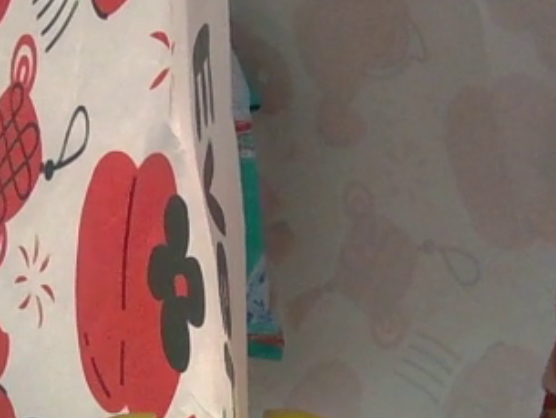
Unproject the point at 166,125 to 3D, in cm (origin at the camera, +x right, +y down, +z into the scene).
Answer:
(-1.8, -1.3, 11.3)

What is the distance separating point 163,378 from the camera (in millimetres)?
113

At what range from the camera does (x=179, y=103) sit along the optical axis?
110mm

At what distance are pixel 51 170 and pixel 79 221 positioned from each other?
0.021 metres

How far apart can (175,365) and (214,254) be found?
0.020 meters

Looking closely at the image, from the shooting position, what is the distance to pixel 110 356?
129 mm

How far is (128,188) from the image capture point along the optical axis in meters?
0.124

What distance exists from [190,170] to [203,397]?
33 millimetres

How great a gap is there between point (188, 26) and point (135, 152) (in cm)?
2.6

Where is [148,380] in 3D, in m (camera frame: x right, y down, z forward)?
(-0.021, 0.028, 0.117)

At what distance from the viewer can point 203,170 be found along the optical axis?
106 millimetres

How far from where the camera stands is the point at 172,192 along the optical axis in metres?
0.112

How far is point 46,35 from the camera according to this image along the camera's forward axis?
0.162m

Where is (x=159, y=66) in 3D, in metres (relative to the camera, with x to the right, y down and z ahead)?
(-0.020, -0.023, 0.116)

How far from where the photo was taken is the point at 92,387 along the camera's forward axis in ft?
0.446

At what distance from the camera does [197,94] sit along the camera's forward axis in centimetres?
10.7
